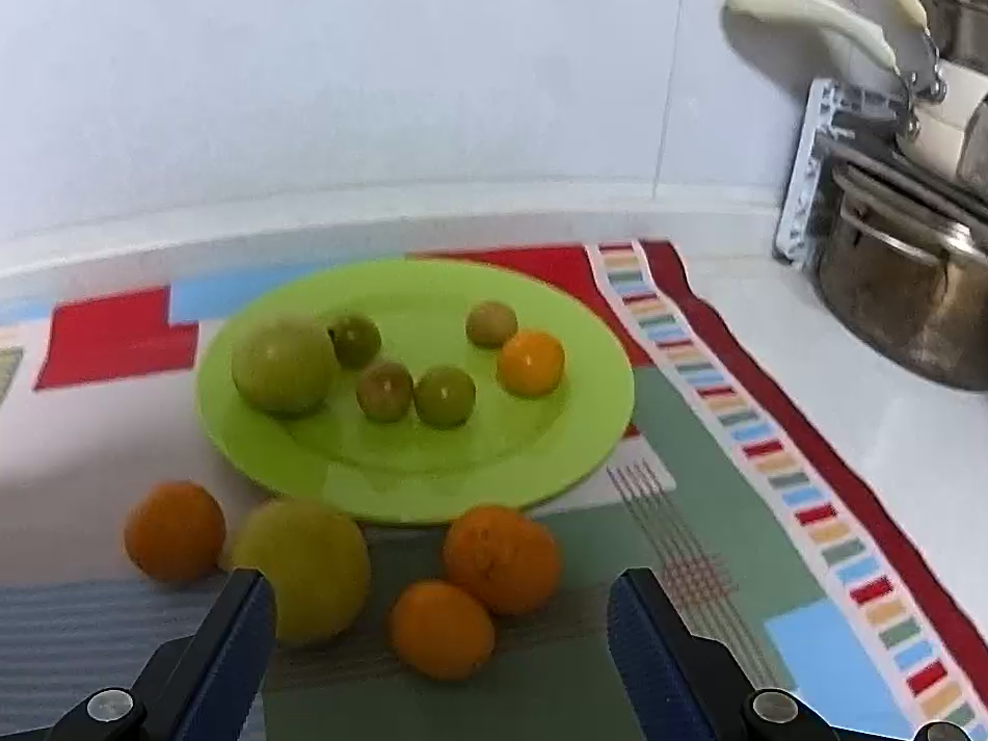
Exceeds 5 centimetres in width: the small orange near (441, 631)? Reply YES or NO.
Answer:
NO
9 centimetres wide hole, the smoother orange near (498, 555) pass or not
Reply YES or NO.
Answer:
YES
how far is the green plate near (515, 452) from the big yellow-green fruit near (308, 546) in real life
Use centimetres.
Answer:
About 11.8 centimetres, straight-line.
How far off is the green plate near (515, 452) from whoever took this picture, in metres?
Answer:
Somewhere near 0.285 metres.
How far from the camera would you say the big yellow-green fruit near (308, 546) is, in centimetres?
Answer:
Approximately 19.8 centimetres.
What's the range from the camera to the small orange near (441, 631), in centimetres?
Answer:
That's 19.4 centimetres.
